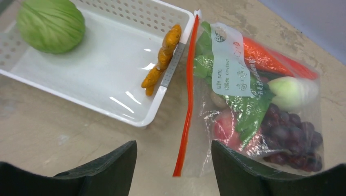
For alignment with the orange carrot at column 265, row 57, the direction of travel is right.
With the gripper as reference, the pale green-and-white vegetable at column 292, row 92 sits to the right.
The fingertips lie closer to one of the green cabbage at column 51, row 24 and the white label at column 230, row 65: the white label.
